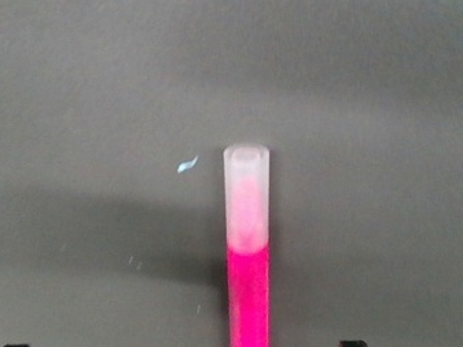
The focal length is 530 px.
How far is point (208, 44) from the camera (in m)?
0.168
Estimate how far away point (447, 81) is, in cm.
16.5
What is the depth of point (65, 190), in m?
0.198
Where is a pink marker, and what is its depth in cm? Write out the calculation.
Pixel: (246, 163)
Edge pixels: (228, 289), (268, 289)
Size in pixels = 268 - 228 = 40 px
Physical size ≈ 1.5 cm
Distance = focal length * physical size / size in pixels = 530 * 1.5 / 40 = 19.9 cm
